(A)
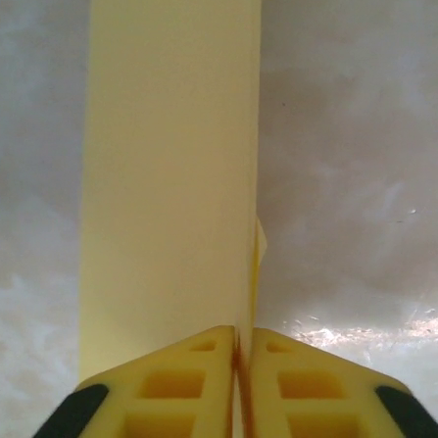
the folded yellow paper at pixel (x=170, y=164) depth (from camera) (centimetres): 13.3
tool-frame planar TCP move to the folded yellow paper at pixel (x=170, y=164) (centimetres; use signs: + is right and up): [-2.4, 2.7]
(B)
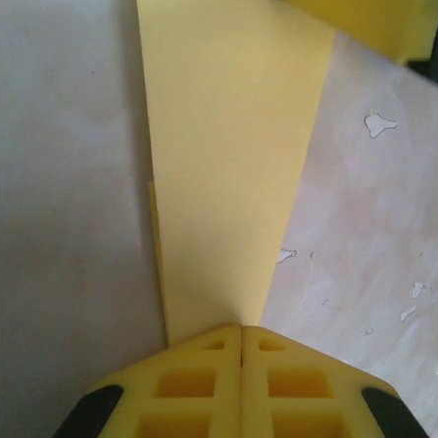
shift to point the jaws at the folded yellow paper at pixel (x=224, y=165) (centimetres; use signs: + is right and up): [-0.4, 4.4]
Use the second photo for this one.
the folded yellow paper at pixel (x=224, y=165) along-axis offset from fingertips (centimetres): 0.8
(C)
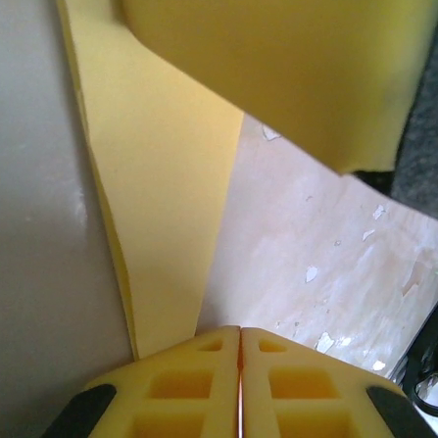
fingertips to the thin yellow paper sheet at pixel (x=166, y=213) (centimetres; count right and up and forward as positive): [-1.4, 4.0, -0.6]
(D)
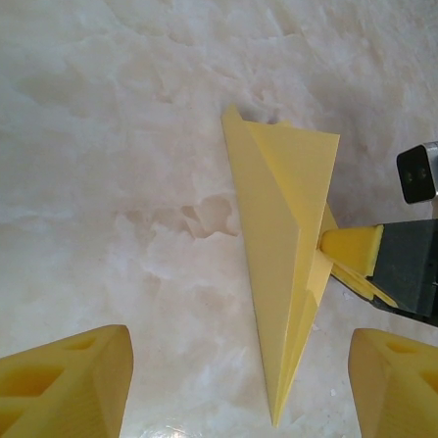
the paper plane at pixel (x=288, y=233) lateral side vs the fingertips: right
